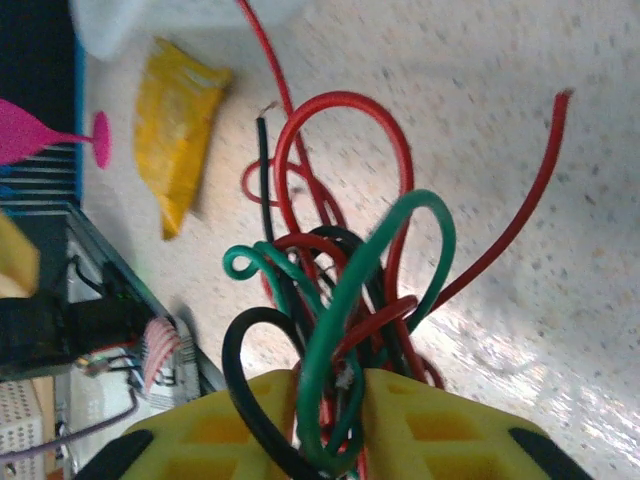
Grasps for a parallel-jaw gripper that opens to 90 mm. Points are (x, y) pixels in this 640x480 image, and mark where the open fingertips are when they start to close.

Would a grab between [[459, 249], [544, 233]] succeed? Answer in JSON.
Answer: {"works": true}

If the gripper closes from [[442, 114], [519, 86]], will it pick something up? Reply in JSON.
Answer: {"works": false, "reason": "misses"}

